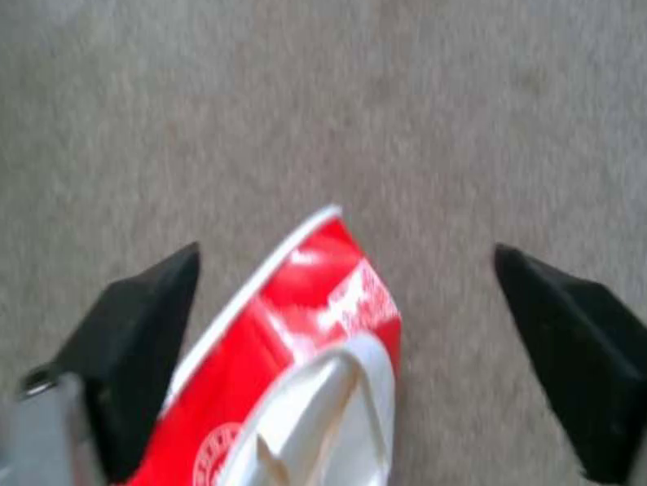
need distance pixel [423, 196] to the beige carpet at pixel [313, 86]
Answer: Roughly 3 inches
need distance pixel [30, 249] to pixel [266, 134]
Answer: Roughly 6 inches
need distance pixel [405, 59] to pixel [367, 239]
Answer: Roughly 4 inches
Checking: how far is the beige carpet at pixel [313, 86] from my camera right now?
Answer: Roughly 10 inches
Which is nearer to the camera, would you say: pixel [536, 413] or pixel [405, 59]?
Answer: Pixel [536, 413]
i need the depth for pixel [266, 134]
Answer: Roughly 9 inches
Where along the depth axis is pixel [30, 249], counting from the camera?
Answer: Roughly 8 inches
